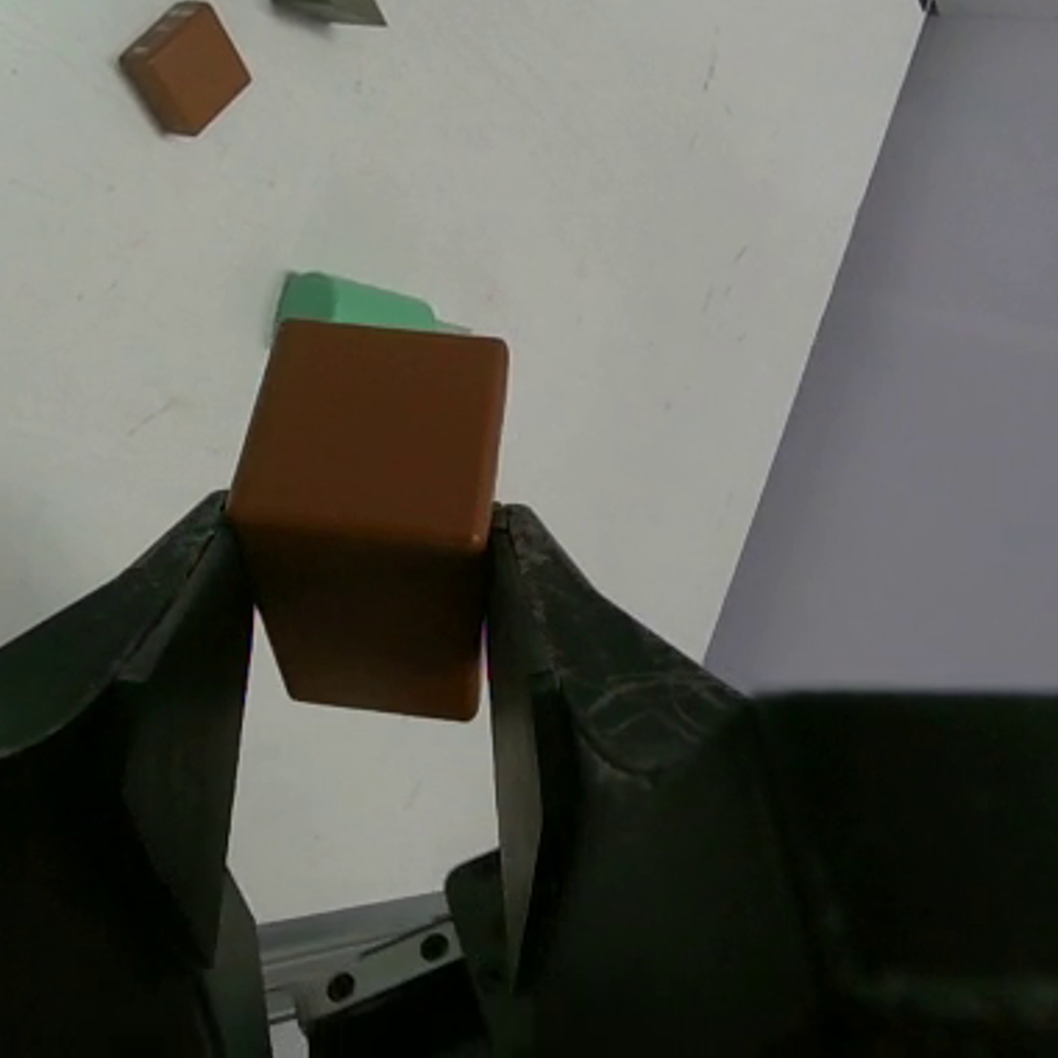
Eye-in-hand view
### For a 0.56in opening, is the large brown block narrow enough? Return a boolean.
False

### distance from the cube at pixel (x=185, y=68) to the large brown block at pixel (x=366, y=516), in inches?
9.6in.

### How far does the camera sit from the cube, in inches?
13.0in.

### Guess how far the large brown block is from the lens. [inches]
4.9in.

